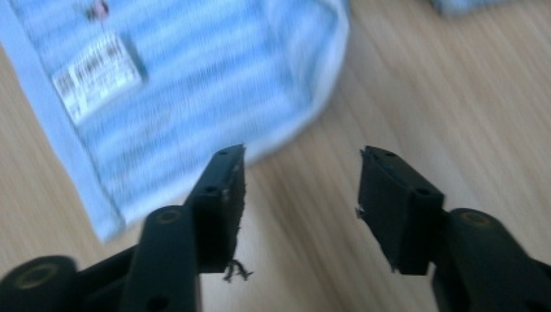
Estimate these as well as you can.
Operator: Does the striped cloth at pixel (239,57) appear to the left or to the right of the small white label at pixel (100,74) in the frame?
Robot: Right.
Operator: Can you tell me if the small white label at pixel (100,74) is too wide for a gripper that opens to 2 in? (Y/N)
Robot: N.
